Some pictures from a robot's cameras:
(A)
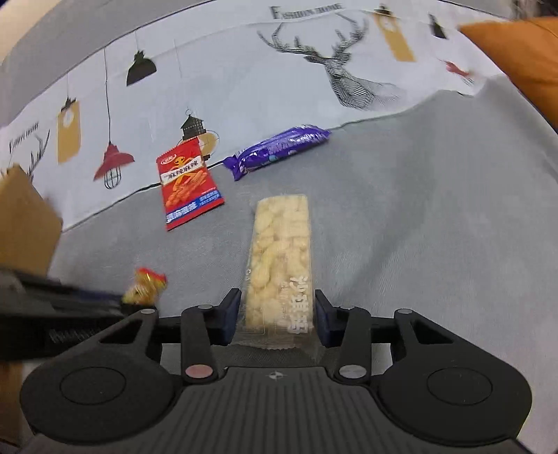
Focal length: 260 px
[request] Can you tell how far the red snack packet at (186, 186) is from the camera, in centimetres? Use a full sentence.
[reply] The red snack packet at (186, 186) has a depth from the camera of 26.3 cm.
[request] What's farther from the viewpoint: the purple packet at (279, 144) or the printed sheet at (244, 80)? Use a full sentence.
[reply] Between the printed sheet at (244, 80) and the purple packet at (279, 144), the one that lies farther from the camera is the printed sheet.
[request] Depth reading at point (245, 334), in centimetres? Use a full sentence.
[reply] The distance from the camera to point (245, 334) is 12.1 cm.
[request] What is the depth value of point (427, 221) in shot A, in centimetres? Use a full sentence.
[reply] The camera sees point (427, 221) in shot A at a depth of 17.4 cm.
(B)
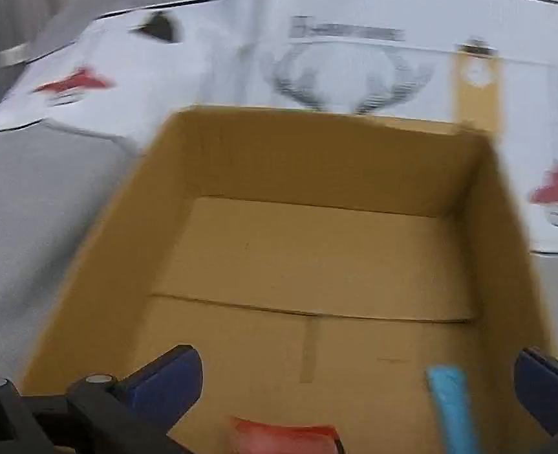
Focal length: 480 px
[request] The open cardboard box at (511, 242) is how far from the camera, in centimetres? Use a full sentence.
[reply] The distance between the lens and the open cardboard box at (511, 242) is 30.8 cm.
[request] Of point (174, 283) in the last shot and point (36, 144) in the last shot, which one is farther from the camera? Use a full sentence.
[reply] Of the two, point (36, 144) in the last shot and point (174, 283) in the last shot, the farther is point (174, 283) in the last shot.
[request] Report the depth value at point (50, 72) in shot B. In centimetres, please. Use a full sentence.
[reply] From where the picture was taken, point (50, 72) in shot B is about 43.9 cm away.
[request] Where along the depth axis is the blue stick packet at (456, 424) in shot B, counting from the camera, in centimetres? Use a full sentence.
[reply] The camera is separated from the blue stick packet at (456, 424) in shot B by 29.6 cm.
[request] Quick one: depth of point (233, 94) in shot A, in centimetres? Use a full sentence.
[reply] The camera sees point (233, 94) in shot A at a depth of 31.9 cm.
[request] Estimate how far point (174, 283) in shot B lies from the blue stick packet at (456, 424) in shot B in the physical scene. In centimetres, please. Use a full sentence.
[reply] The estimated distance from point (174, 283) in shot B to the blue stick packet at (456, 424) in shot B is 24.9 cm.
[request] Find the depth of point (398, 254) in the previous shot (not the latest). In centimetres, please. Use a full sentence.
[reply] Along the camera's viewing axis, point (398, 254) in the previous shot (not the latest) is 16.3 cm out.
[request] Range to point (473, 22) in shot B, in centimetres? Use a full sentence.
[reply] The scene depth at point (473, 22) in shot B is 49.8 cm.
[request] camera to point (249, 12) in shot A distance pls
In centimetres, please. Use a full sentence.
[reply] The picture puts point (249, 12) in shot A at a depth of 30.9 cm.
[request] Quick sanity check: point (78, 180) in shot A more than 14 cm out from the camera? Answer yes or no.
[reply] yes
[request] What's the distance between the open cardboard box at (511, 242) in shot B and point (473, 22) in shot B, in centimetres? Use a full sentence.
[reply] The direct distance between the open cardboard box at (511, 242) in shot B and point (473, 22) in shot B works out to 32.4 cm.
